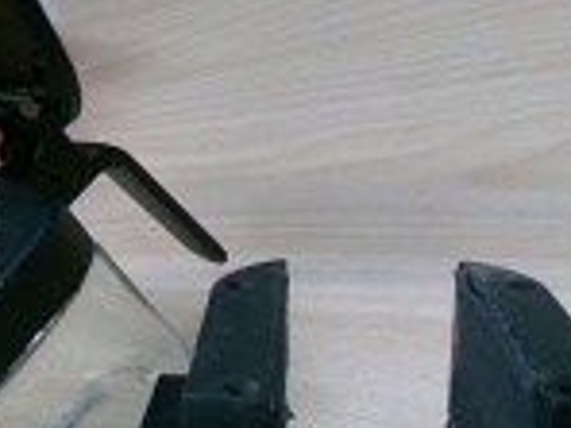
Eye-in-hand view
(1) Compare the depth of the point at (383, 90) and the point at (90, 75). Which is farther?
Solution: point at (90, 75)
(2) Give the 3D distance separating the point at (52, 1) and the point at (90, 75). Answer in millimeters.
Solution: 167
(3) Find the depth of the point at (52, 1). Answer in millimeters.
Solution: 604
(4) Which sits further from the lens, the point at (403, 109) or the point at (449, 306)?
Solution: point at (403, 109)
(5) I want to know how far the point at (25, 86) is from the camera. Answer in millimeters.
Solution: 191
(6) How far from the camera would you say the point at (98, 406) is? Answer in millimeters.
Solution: 185
